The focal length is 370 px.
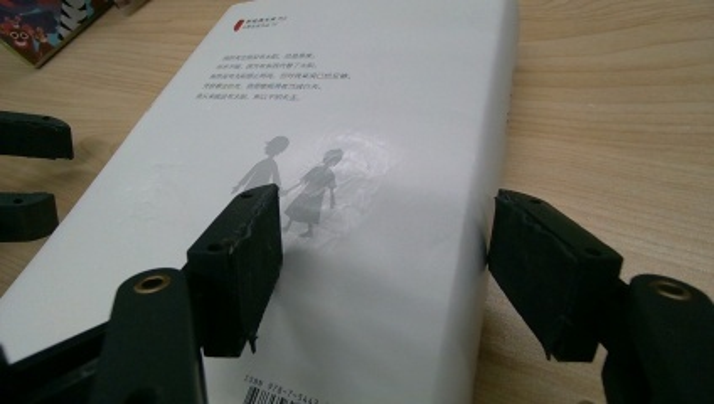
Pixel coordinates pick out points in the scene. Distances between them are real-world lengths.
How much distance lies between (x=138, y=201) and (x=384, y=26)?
0.122 meters

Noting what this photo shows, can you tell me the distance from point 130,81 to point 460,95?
0.806ft

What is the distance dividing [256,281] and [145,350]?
2.7 centimetres

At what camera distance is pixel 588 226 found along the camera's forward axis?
0.429ft

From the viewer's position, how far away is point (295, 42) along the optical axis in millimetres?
165

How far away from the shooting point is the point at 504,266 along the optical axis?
0.086 metres

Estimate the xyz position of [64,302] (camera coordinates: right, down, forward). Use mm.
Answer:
(-83, 29, 103)

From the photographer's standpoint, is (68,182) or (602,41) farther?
(68,182)

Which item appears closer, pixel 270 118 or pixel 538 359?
pixel 538 359

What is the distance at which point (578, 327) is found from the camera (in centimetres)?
6.6

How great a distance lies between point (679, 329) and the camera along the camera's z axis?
53 millimetres

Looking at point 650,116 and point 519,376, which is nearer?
point 519,376

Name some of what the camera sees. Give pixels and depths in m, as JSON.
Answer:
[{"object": "glossy white cover", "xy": [354, 194], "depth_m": 0.113}]

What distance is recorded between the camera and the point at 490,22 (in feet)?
0.468

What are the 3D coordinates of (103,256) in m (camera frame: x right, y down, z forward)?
(-0.077, 0.017, 0.111)

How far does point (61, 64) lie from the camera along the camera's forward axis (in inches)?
11.98

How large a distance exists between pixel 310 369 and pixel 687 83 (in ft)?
0.620

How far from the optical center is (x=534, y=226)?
2.95 inches
